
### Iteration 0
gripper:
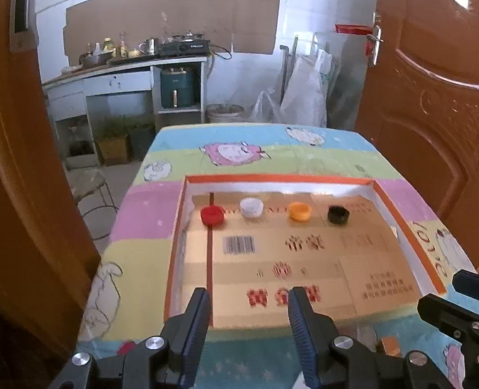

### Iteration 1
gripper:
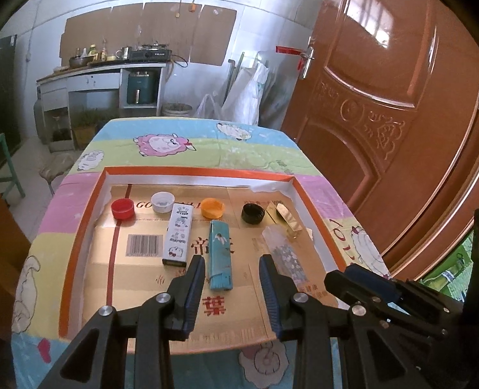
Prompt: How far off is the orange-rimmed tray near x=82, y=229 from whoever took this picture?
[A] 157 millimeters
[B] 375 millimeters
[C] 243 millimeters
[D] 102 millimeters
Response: [A]

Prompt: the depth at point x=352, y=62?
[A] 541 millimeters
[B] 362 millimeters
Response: [A]

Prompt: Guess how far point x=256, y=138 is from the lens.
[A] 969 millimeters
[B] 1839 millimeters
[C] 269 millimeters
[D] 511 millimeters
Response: [D]

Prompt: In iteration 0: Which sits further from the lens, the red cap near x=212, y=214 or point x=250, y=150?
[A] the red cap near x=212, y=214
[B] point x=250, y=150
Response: [B]

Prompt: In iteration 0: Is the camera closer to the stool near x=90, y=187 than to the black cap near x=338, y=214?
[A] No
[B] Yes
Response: [A]

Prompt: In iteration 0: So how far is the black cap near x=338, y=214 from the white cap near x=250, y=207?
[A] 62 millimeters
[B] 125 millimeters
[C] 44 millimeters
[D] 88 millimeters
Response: [B]

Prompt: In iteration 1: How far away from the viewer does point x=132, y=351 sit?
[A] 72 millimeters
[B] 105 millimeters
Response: [B]

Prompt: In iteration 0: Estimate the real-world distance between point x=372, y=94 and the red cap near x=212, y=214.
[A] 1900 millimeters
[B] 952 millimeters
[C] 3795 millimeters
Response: [B]

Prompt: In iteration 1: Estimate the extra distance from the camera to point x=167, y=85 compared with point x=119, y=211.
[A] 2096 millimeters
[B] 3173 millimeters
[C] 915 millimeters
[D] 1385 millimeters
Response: [D]

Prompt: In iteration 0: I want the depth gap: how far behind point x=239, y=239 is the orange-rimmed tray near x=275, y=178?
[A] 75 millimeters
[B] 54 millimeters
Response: [A]

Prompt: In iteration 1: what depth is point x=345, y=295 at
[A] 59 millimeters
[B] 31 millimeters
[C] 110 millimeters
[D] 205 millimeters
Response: [C]

